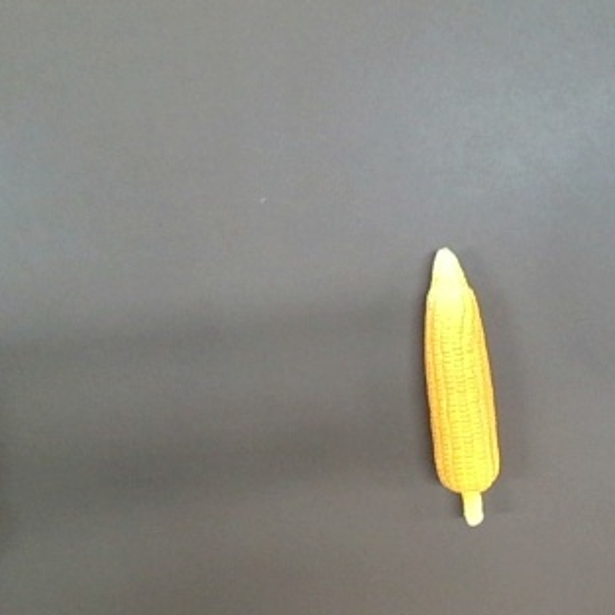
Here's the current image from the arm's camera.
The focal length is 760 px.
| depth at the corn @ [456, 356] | 552 mm |
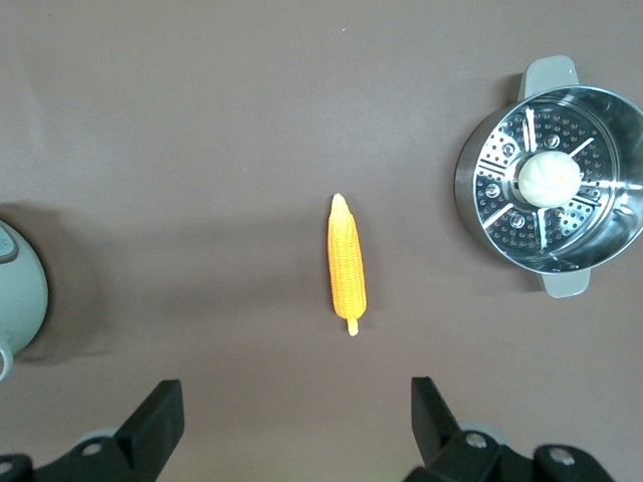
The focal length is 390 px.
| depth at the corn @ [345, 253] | 550 mm |
